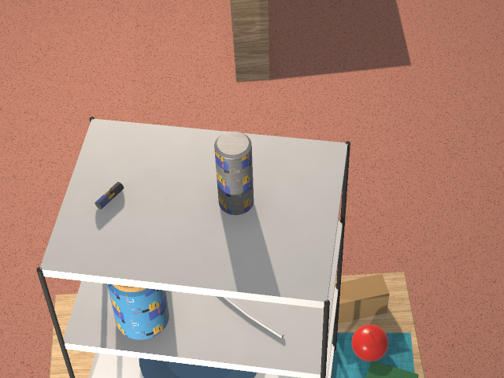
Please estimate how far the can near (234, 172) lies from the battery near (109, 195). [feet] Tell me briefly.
Somewhere around 0.7 feet.

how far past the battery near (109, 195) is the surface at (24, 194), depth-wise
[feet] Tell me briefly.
The gap is 6.2 feet.

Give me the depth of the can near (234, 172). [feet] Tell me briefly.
The can near (234, 172) sits about 4.9 feet away.

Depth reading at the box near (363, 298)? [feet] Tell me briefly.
Maybe 7.0 feet.

